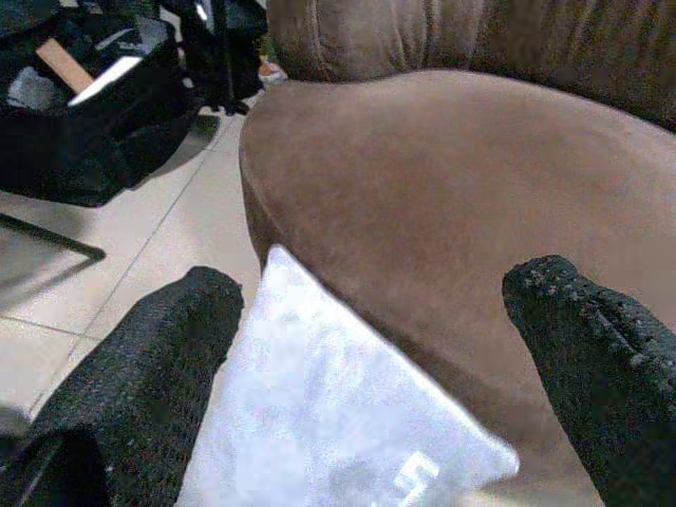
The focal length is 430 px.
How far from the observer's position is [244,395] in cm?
40.1

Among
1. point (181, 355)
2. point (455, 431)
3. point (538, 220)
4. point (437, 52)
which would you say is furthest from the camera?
point (437, 52)

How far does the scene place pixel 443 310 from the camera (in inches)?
14.50

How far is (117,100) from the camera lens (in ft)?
2.894

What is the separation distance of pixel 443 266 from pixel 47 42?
1.202 m

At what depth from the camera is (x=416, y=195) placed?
1.384 feet

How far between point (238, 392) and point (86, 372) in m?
0.372

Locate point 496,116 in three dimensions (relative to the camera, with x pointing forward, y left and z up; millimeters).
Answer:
(533, -200, 164)

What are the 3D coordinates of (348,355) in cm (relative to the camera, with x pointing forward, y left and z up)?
(36.6, -0.9, -9.2)

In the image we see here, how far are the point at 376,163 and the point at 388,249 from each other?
109mm

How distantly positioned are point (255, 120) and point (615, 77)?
52.4 cm

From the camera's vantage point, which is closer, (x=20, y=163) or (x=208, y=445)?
(x=208, y=445)

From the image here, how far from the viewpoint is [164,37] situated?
1.034 metres

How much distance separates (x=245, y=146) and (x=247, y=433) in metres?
0.333

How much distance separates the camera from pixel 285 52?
0.588m

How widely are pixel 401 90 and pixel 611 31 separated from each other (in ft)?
1.006

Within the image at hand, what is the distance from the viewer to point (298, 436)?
0.362 metres

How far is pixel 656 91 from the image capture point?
0.607 m

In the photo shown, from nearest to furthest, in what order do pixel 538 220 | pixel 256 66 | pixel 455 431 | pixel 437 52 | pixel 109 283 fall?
pixel 455 431, pixel 538 220, pixel 437 52, pixel 109 283, pixel 256 66

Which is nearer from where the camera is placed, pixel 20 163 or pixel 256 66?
pixel 20 163

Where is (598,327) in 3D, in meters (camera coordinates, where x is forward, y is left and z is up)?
(0.070, -0.043, -0.013)

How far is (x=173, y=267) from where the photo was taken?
2.790 ft
